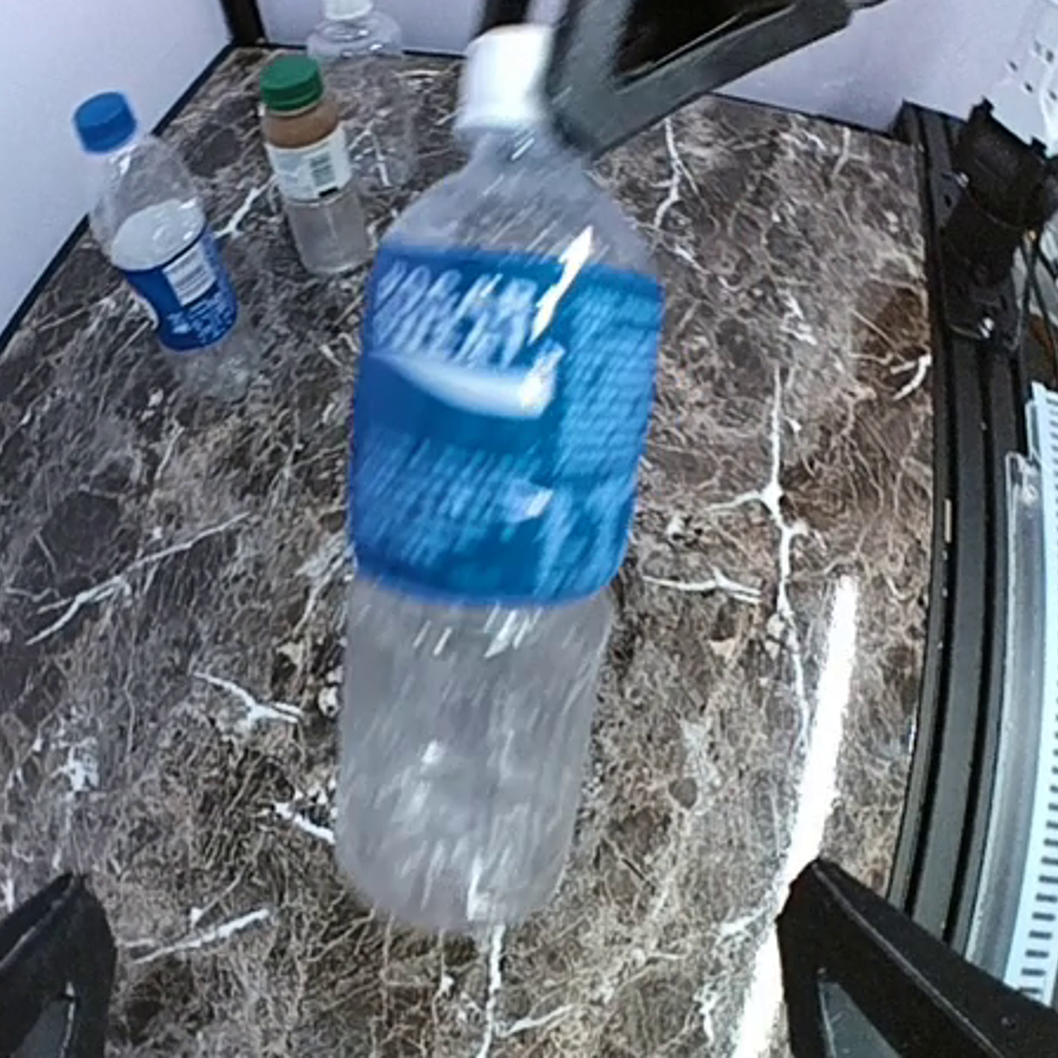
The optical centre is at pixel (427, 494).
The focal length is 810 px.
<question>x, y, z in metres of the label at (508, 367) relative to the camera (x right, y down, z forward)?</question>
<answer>(0.014, -0.022, 0.138)</answer>
